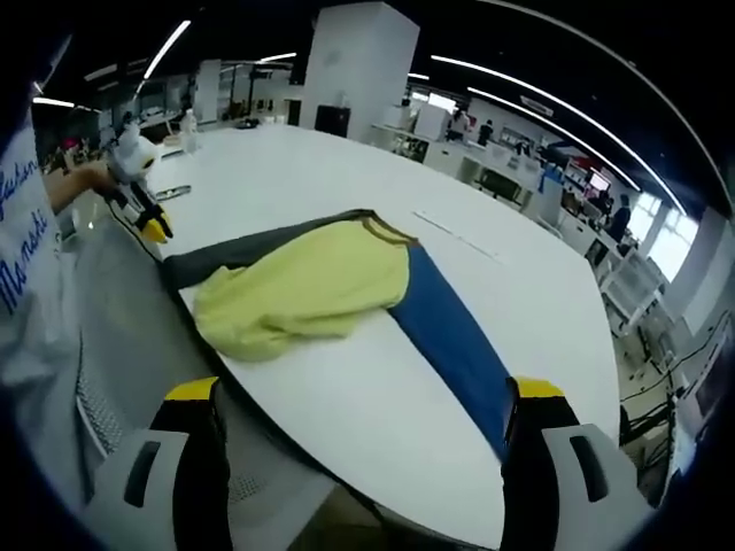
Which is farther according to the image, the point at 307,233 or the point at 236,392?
the point at 307,233

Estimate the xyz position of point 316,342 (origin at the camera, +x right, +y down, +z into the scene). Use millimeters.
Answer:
(-61, 84, 295)

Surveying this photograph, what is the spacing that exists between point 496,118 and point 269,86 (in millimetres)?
5666

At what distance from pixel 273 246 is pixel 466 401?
39.3 centimetres

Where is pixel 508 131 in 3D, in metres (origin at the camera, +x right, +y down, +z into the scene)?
(3.648, -3.674, 4.565)

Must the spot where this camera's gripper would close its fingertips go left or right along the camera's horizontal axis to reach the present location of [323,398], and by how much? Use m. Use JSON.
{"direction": "left", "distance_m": 0.057}

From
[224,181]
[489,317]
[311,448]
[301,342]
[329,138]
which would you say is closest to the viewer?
[311,448]

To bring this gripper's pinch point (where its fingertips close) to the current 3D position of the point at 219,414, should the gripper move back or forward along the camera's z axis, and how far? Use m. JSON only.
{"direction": "back", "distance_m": 0.050}

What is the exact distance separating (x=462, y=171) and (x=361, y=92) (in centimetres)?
156.8

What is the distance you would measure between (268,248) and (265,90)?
6142 mm

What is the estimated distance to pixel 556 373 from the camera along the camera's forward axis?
307mm

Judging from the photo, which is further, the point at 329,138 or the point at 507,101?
the point at 507,101

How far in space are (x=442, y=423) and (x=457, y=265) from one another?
13.23 inches

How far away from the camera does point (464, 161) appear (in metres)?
2.158

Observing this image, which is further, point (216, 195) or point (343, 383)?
point (216, 195)

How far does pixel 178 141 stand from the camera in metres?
0.953

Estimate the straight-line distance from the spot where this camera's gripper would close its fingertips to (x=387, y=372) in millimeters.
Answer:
168

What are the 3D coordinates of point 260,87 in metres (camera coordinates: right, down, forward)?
(-2.462, -4.450, 4.060)

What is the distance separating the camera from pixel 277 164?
76.5cm

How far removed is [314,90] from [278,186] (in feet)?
9.869

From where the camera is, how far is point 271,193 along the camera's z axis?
581mm

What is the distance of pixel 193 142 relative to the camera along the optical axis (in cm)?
78.3

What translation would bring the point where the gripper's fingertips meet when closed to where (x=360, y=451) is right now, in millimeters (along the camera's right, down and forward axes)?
(-16, 125, 75)

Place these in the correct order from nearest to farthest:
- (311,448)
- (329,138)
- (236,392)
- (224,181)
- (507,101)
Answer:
(311,448)
(236,392)
(224,181)
(329,138)
(507,101)

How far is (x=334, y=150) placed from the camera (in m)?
1.024

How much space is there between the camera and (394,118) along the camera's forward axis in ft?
7.516

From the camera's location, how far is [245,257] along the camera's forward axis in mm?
374
